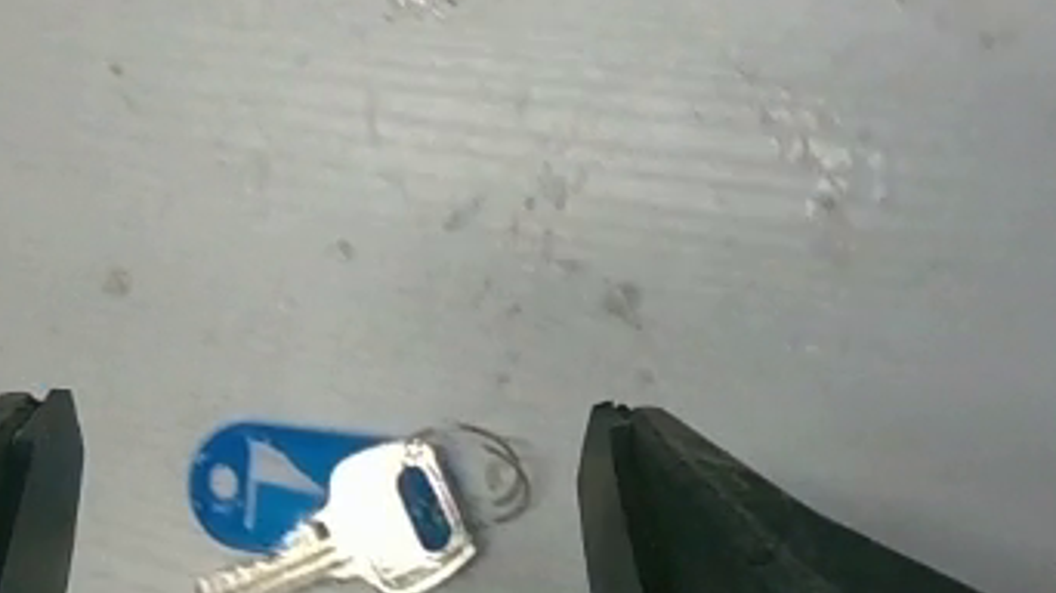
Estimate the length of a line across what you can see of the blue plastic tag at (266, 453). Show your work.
Real size ≈ 2.0 cm
Opposite edges: (235, 422), (318, 505)
Apparent size = sqrt((318 - 235)^2 + (505 - 422)^2) = 117 px
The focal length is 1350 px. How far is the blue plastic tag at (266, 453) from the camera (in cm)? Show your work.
Distance = focal length * real size / apparent size = 1350 * 2.0 / 117 = 23.1 cm
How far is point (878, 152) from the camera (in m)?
0.20
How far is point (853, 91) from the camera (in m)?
0.20
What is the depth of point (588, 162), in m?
0.22
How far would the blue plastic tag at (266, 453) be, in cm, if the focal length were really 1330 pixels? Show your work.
Distance = focal length * real size / apparent size = 1330 * 2.0 / 117 = 22.7 cm
